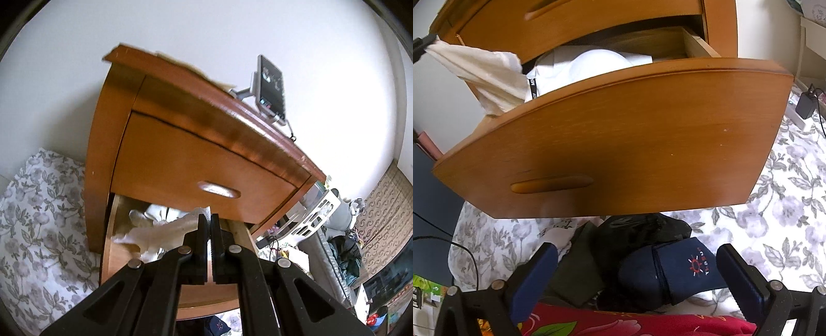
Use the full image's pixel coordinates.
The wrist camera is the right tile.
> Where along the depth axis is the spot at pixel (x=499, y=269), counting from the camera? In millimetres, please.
345 mm
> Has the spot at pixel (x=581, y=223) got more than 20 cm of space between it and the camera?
yes
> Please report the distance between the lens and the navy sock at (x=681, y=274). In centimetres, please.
20.2 cm
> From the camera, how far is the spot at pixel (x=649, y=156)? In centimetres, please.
12.7 cm
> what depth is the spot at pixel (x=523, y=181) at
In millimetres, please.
168 mm
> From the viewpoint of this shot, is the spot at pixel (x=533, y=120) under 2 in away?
no
